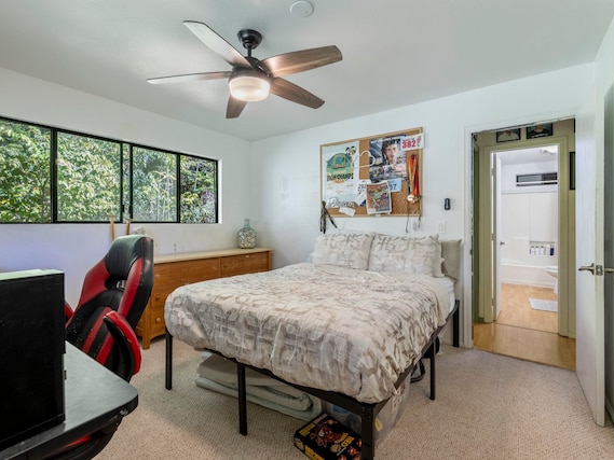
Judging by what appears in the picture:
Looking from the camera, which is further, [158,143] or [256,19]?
[158,143]

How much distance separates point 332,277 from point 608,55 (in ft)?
7.86

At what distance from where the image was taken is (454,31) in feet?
6.95

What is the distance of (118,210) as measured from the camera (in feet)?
10.6

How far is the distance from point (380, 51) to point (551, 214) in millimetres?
5480

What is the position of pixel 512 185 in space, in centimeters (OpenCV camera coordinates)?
(400, -86, 638)

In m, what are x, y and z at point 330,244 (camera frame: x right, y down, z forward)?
(0.25, 0.15, 3.46)

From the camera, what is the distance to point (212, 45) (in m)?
1.72

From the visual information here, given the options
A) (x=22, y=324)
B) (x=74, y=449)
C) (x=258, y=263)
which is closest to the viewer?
(x=22, y=324)

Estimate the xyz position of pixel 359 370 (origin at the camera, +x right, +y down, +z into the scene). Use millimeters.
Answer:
(216, 581, 1316)

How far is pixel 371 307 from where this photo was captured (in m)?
1.68

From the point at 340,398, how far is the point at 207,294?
102 centimetres

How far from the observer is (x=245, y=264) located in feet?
13.0

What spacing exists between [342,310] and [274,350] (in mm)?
395

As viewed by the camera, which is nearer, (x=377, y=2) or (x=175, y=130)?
(x=377, y=2)

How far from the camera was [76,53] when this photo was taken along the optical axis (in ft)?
7.34

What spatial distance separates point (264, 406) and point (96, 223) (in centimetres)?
241

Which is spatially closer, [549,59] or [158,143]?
[549,59]

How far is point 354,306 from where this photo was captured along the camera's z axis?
1.70 m

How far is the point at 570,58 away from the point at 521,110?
0.45 metres

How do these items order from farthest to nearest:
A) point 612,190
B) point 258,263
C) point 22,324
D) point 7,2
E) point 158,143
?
1. point 258,263
2. point 158,143
3. point 612,190
4. point 7,2
5. point 22,324

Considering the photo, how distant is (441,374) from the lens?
2.54 metres

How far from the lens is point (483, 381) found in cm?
243
